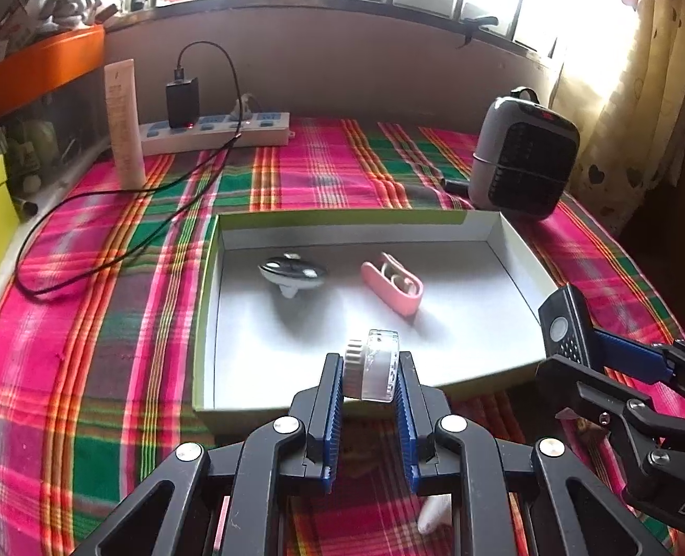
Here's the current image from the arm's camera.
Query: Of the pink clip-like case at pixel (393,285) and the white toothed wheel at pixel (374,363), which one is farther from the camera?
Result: The pink clip-like case
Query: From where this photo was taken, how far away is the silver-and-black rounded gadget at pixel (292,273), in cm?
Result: 20.3 cm
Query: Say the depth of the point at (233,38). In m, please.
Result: 0.401 m
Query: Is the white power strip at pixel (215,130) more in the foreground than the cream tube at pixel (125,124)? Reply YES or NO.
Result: NO
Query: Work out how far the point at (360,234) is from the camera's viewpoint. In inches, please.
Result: 10.0 in
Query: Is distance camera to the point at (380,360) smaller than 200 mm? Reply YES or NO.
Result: YES
